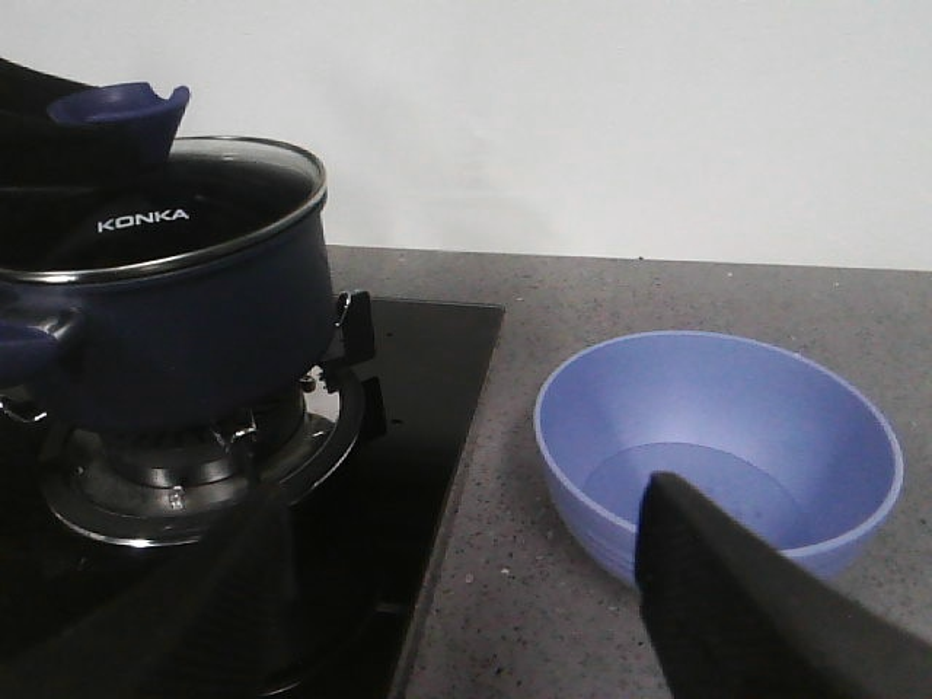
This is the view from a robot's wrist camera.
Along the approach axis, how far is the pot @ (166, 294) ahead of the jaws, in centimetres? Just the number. 18.1
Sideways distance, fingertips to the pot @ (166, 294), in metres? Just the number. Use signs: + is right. -0.122
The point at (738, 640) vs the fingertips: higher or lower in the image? Lower.
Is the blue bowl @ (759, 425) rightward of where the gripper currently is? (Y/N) Y.
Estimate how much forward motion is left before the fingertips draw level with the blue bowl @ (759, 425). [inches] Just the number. 8.9
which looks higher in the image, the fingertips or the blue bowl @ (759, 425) The blue bowl @ (759, 425).
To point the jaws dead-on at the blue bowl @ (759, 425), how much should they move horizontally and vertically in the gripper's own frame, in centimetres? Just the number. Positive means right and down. (15.0, 10.2)
